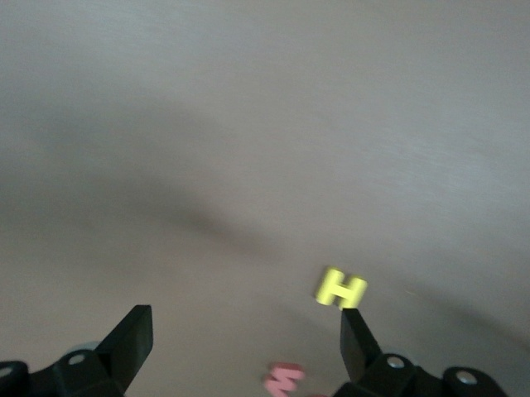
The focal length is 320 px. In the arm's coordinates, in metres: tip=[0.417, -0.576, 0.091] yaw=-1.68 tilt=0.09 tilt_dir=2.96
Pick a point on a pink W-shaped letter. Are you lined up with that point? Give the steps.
Pink W-shaped letter: at (278, 382)
Going straight down, the gripper lands at: (255, 256)
Error right in the picture ≈ 0.017 m
Error up in the picture ≈ -0.116 m
Picture right, in the arm's axes = (cos(yaw), sin(yaw)) = (cos(-1.68), sin(-1.68)) = (-0.109, -0.994)
Picture up, in the arm's axes = (-sin(yaw), cos(yaw)) = (0.994, -0.109)
Move = error right * picture right + error up * picture up = 0.017 * (-0.109, -0.994) + (-0.116) * (0.994, -0.109) = (-0.117, -0.004) m
New position = tip + move = (0.417, -0.576) + (-0.117, -0.004) = (0.300, -0.580) m
Length of the move = sqrt((-0.117)^2 + (-0.004)^2) = 0.117 m
Lined up (within 0.02 m)? 0.117 >= 0.02, so no
